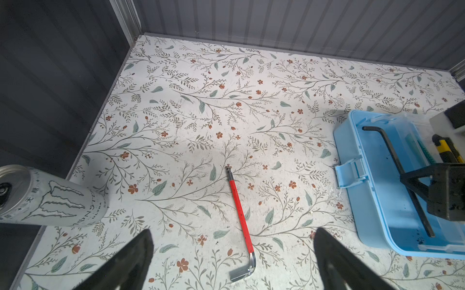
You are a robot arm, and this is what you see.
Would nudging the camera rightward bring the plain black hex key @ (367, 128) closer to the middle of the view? yes
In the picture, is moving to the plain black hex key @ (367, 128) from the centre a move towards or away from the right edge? towards
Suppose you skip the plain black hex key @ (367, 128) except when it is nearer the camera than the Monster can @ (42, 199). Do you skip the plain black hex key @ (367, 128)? yes
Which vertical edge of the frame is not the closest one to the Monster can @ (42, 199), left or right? right
